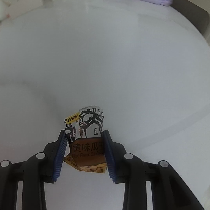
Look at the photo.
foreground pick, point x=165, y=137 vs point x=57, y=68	Point x=165, y=137
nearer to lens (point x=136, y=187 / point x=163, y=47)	Point x=136, y=187
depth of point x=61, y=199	5.7 in
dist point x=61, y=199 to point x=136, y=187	6.6 in
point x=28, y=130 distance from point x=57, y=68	5.5 in
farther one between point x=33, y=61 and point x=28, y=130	Point x=33, y=61
